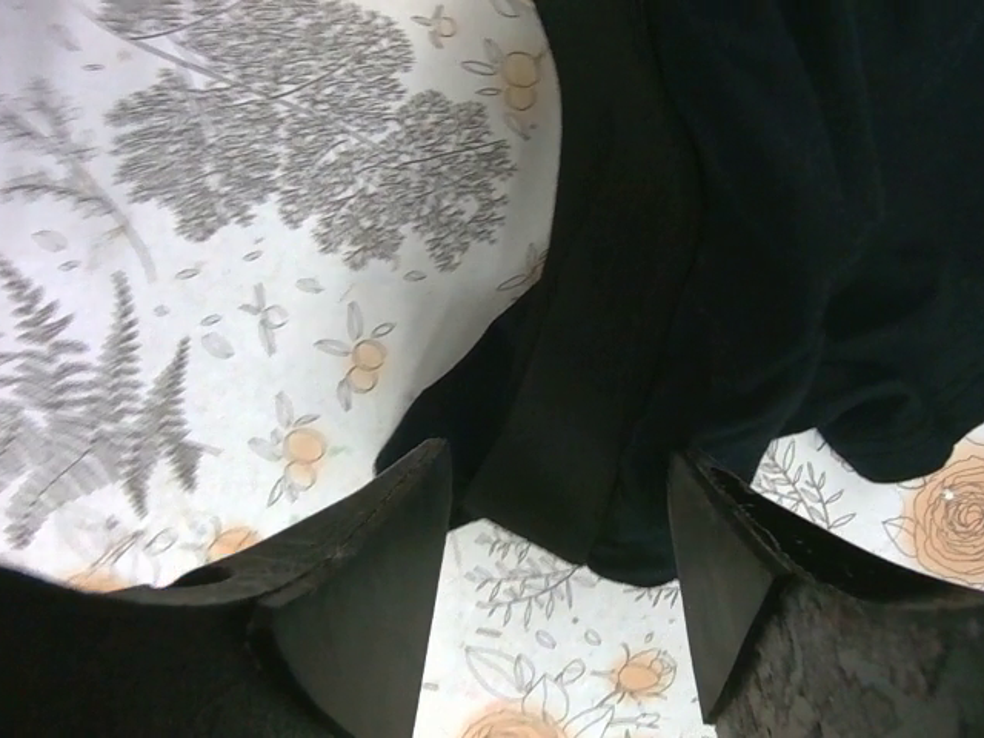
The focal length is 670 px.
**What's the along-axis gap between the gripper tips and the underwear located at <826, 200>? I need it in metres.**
Estimated 0.064 metres.

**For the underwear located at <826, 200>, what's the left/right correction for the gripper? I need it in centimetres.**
Maybe 7.0 centimetres to the right.

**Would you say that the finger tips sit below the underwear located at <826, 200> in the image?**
Yes.

